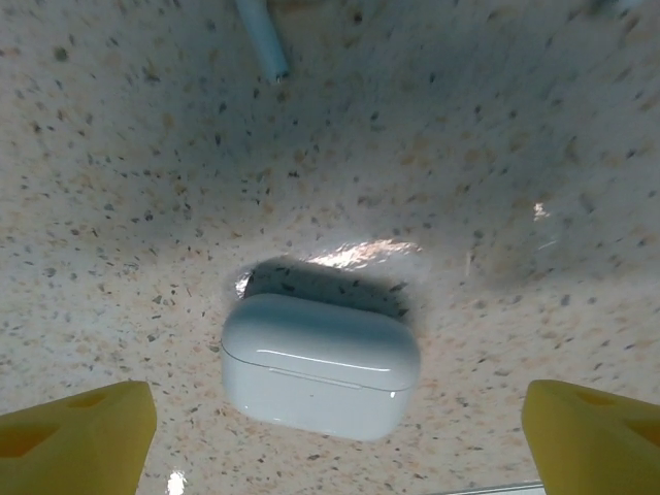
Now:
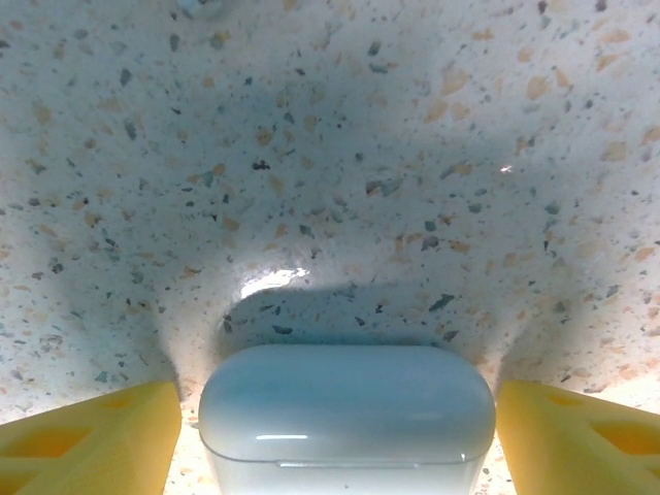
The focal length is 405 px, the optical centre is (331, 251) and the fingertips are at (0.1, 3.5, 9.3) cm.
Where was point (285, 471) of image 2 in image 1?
[272, 374]
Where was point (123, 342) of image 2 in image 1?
[178, 277]
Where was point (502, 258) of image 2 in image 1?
[442, 262]
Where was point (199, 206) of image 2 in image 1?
[250, 193]
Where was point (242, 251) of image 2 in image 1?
[271, 227]
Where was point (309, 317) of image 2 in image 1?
[308, 281]
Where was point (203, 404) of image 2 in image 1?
[228, 323]
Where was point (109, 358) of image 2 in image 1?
[166, 286]
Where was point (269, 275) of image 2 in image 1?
[285, 247]
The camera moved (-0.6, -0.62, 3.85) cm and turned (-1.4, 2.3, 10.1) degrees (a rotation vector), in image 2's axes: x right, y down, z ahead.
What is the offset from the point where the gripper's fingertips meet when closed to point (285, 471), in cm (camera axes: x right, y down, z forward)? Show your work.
Match in image 1: (272, 374)
Lens distortion: small
Corrected for the turn = (272, 374) rotated by (1.4, -2.3, -10.1) degrees = (278, 374)
Shift in y = 374 - 471 = -97 px
Pixels from centre = 374 - 251 = 123 px
Depth = (focal length · move down - pixels from centre · move ahead) / shift = (405 · (-0.62) - 123 · 3.85) / (-97) = (-251.1 - 473.55) / (-97) = -724.65 / (-97) = 7.5 cm
Right of the camera = (x - centre x) · depth / focal length = (285 - 331) · 7.5 / 405 = -0.9 cm
Down from the camera = (y - centre y) · depth / focal length = (471 - 251) · 7.5 / 405 = 4.1 cm
Offset = (right, down, depth) - fingertips = (-0.9, 4.1, 7.5) - (0.1, 3.5, 9.3) = (-1.0, 0.6, -1.8) cm
Between the fingers? yes
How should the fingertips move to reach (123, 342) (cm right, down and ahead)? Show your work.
Match in image 1: (178, 277)
Lens distortion: small
Corrected for the turn = (178, 277) rotated by (1.4, -2.3, -10.1) degrees = (166, 296)
Shift in y = 296 - 342 = -46 px
Pixels from centre = 296 - 251 = 45 px
Depth = (focal length · move down - pixels from centre · move ahead) / shift = (405 · (-0.62) - 45 · 3.85) / (-46) = (-251.1 - 173.25) / (-46) = -424.35 / (-46) = 9.2 cm
Right of the camera = (x - centre x) · depth / focal length = (123 - 331) · 9.2 / 405 = -4.7 cm
Down from the camera = (y - centre y) · depth / focal length = (342 - 251) · 9.2 / 405 = 2.1 cm
Offset = (right, down, depth) - fingertips = (-4.7, 2.1, 9.2) - (0.1, 3.5, 9.3) = (-4.8, -1.4, -0.1) cm
Between the fingers? maybe
